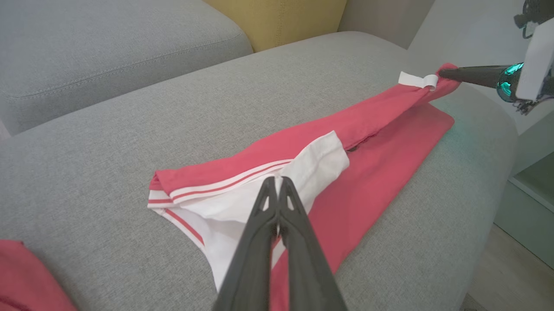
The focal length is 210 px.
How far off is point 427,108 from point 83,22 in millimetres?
717

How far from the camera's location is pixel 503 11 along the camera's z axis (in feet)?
1.953

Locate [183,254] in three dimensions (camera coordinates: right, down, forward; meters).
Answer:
(-0.081, 0.078, 0.180)

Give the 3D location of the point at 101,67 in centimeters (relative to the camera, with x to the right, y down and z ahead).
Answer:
(-33.8, -18.9, 39.2)

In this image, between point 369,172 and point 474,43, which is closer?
point 369,172

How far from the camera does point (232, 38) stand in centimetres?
54.6

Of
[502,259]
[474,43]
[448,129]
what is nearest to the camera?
[448,129]

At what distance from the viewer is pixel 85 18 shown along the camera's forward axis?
17.28 inches

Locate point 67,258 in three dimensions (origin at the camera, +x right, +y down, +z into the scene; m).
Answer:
(-0.174, 0.078, 0.166)

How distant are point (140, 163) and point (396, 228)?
289 mm

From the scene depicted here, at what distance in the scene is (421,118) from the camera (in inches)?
13.34

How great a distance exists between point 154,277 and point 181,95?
0.817 feet

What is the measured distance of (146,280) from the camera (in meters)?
0.166

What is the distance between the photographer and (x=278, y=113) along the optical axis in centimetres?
29.8

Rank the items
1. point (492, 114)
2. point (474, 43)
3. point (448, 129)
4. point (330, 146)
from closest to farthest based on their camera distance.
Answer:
point (330, 146) → point (448, 129) → point (492, 114) → point (474, 43)

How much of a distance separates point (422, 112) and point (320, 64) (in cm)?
20.2

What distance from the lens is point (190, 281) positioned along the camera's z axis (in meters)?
0.170

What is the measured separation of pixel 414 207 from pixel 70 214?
1.185 feet

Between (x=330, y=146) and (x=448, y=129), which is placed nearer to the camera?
(x=330, y=146)

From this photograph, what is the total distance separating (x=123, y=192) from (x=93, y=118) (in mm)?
149

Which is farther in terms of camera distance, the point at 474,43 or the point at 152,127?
the point at 474,43

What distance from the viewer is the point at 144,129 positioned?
260mm

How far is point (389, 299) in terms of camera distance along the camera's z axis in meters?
0.194
